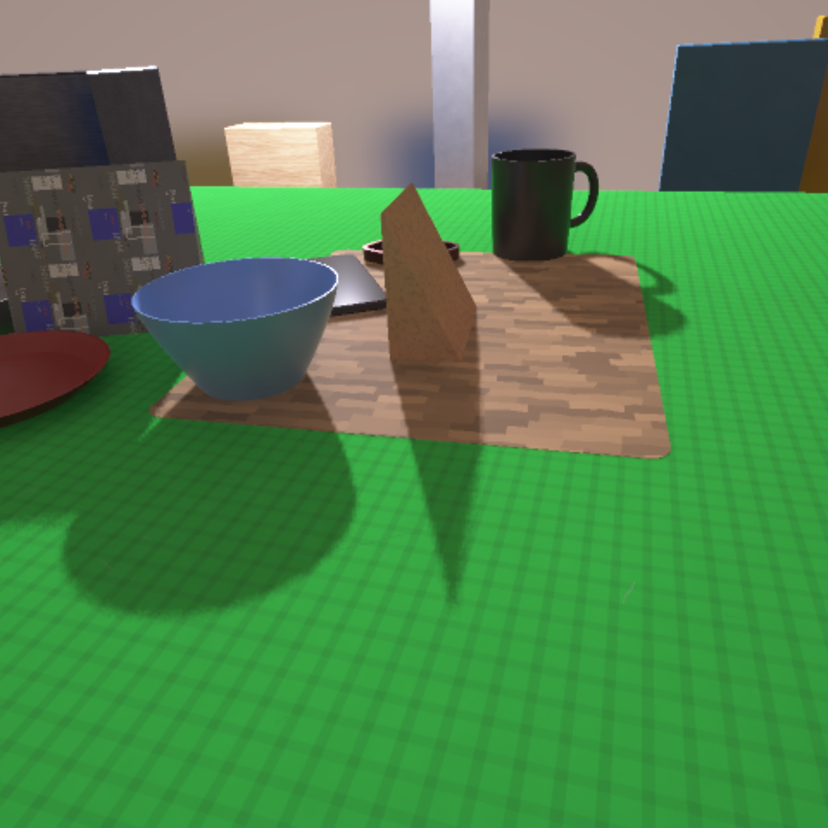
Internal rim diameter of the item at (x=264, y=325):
128 mm
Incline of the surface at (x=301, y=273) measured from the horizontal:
73°
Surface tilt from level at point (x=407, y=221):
63°
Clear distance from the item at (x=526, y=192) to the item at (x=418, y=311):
137 mm
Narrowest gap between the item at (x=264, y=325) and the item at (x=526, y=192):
259 mm
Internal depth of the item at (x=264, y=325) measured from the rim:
63 mm
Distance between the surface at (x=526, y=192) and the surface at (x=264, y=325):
356 mm
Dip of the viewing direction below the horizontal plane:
29°
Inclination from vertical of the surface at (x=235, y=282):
21°
